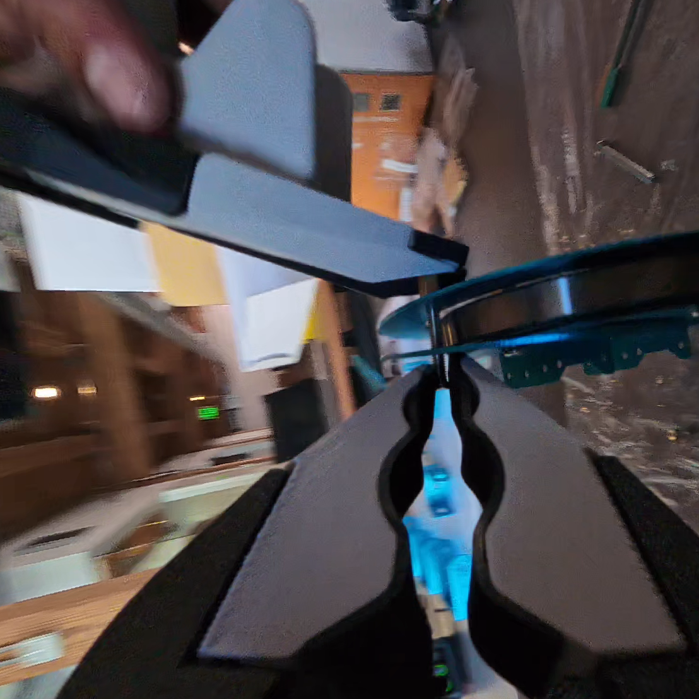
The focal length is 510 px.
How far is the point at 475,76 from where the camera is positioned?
1.089 ft

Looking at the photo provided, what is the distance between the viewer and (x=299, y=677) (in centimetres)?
5.9

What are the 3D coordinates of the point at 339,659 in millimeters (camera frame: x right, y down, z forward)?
(-1, 40, 63)

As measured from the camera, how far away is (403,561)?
72mm

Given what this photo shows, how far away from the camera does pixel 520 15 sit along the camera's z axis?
0.894 feet

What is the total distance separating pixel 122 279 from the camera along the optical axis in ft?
4.407

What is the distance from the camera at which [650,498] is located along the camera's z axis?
0.248 feet

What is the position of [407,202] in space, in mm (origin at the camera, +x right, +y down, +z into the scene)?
(62, -133, 493)

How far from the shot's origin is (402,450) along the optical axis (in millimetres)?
96

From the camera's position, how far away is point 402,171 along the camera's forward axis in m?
0.471

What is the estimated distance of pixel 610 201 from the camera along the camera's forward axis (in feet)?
0.702
